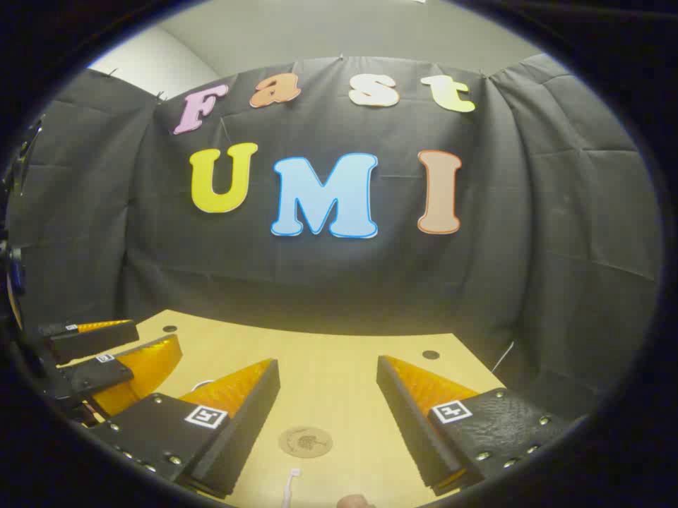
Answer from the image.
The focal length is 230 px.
Which is farther out, the desktop at pixel (x=333, y=353) or the surface at (x=295, y=128)?
Answer: The surface at (x=295, y=128)
What's nearer the camera in this picture, the surface at (x=443, y=169) or the surface at (x=157, y=178)?
Answer: The surface at (x=443, y=169)
What's the length of the vector from the surface at (x=349, y=348) to the desktop at pixel (x=333, y=353)? Round it.
Answer: 5 centimetres
Has the surface at (x=501, y=169) got more than 40 centimetres of space between it and the camera?
Answer: Yes
Guess how far the surface at (x=349, y=348) is from the lens. Round it.
Answer: 59 centimetres
